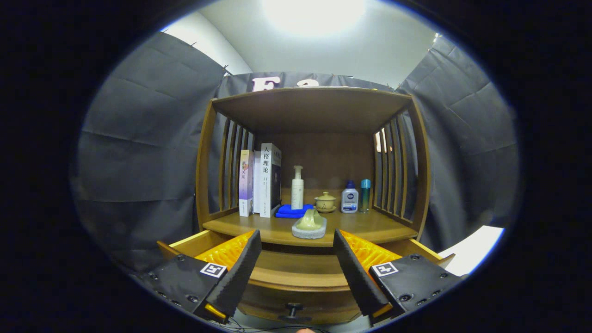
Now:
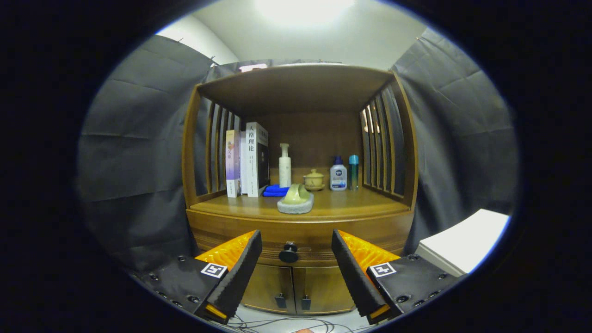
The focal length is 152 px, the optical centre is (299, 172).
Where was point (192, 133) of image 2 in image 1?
[207, 151]
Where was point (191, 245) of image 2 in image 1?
hidden
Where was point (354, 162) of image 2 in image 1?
[366, 185]
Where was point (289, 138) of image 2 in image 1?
[303, 159]
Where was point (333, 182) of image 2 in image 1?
[344, 205]
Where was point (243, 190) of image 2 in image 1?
[255, 210]
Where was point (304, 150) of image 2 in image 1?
[316, 171]
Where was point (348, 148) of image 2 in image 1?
[360, 170]
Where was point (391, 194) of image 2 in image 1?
[400, 218]
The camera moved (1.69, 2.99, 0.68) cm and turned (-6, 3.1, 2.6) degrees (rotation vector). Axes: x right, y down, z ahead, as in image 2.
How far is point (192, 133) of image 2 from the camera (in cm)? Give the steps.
Match in image 1: (207, 151)
Lens distortion: too large to triangulate
Depth: about 30.2 cm
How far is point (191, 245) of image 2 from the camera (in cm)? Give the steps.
Match in image 1: hidden, so can't triangulate
Depth: about 67.4 cm
